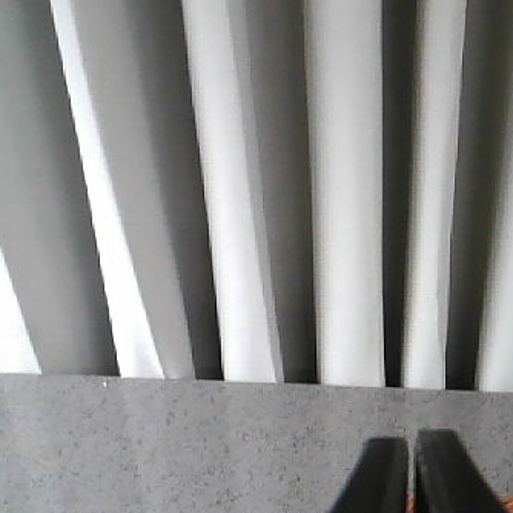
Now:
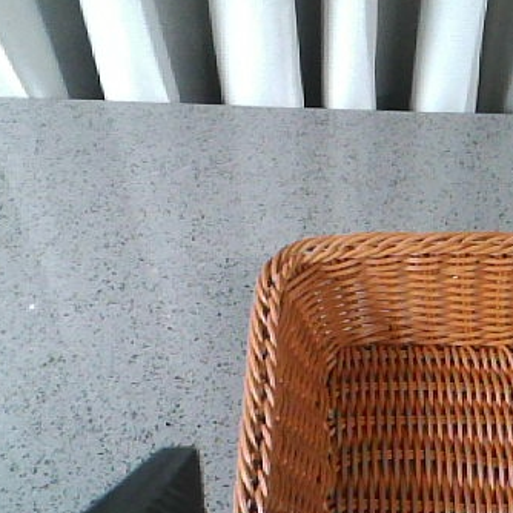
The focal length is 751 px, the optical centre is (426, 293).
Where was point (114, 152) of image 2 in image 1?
[230, 423]
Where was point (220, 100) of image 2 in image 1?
[317, 380]
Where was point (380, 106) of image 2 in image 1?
[449, 386]
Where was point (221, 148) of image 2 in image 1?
[317, 420]
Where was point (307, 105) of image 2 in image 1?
[388, 384]
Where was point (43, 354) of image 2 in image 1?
out of view
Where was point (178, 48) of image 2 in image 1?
[289, 340]
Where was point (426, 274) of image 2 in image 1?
out of view
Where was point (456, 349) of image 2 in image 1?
out of view
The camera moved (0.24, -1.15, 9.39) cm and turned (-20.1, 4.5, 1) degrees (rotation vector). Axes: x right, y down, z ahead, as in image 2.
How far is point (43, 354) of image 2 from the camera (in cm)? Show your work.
In image 1: out of view, so can't triangulate
Depth: about 42.4 cm
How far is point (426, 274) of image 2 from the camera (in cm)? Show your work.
In image 1: out of view, so can't triangulate
Depth: about 41.3 cm
